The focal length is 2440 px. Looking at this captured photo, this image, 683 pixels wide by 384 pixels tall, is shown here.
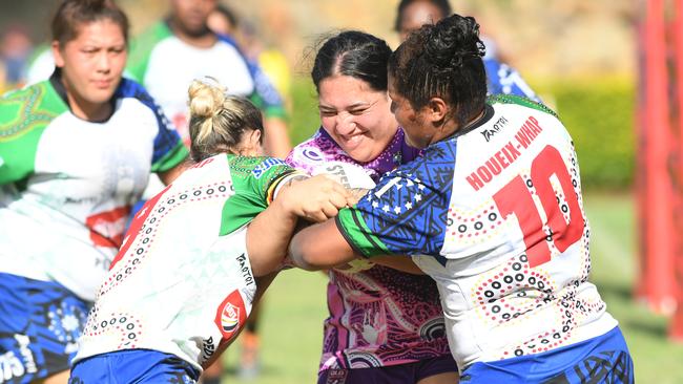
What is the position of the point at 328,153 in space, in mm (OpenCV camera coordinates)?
(-44, -129, 8187)

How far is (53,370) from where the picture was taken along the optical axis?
10.0 meters

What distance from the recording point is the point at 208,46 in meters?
14.6

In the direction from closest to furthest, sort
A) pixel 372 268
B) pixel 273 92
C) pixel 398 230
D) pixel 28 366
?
pixel 398 230 < pixel 372 268 < pixel 28 366 < pixel 273 92

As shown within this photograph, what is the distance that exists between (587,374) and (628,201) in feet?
109

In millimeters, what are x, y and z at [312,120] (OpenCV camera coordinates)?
(-486, -1210, 41000)

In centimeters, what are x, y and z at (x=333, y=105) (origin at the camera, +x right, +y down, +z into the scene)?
(-3, -29, 809)

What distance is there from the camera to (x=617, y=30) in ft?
164

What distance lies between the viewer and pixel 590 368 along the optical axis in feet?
23.2

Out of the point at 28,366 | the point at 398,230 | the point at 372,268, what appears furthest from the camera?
the point at 28,366

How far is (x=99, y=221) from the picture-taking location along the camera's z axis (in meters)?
10.4

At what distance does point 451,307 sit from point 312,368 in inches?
377

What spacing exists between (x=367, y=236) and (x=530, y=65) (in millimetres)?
43267

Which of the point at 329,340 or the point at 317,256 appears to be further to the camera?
the point at 329,340

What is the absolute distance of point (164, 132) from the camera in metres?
10.5

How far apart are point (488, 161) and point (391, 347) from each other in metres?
1.70

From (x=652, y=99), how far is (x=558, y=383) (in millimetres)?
14899

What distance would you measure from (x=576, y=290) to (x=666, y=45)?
1307 centimetres

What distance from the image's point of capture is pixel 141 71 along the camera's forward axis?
14234mm

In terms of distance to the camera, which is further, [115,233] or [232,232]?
[115,233]

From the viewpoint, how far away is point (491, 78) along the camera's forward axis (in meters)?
10.8

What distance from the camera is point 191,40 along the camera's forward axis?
1459 centimetres

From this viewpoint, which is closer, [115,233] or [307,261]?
[307,261]
